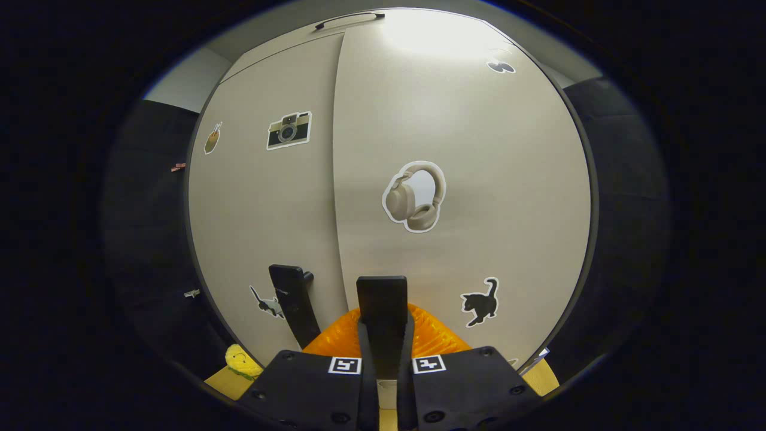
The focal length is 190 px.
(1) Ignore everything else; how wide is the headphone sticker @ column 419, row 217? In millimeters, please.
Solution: 39
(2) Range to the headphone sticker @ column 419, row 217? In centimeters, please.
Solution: 12.7
